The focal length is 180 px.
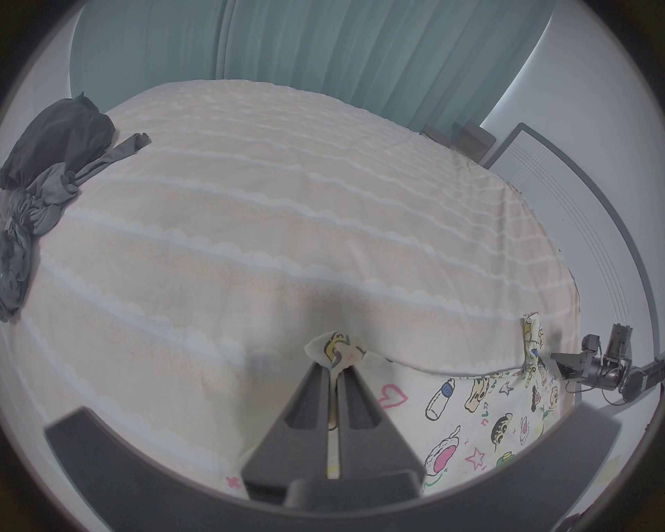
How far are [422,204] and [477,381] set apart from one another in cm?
28.1

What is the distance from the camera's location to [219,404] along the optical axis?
86mm

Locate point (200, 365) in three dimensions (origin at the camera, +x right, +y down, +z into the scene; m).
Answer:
(-0.088, 0.067, 0.095)

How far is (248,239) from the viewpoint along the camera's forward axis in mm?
155

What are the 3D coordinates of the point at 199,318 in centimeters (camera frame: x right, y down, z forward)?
(-9.6, 3.8, 11.0)

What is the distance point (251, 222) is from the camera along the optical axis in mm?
166

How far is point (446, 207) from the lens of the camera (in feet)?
1.08

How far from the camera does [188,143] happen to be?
20.8cm

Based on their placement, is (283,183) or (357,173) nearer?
(283,183)

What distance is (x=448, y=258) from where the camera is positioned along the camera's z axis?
235 mm

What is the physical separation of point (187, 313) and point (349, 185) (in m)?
0.25

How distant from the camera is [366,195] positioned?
0.816 feet

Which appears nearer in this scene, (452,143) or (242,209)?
(242,209)

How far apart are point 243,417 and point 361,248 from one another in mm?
179

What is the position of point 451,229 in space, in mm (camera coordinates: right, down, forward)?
(216, -66, 285)

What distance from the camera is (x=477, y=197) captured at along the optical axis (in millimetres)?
452

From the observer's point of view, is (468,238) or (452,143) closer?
(468,238)

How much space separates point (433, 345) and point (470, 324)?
7.9cm

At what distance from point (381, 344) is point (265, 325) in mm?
95

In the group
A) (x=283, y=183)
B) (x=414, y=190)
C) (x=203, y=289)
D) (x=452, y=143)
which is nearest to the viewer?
(x=203, y=289)

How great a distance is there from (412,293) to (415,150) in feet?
1.87

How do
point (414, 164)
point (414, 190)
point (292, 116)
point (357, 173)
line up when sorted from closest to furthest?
point (357, 173) → point (414, 190) → point (292, 116) → point (414, 164)

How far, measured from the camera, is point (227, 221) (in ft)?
0.52
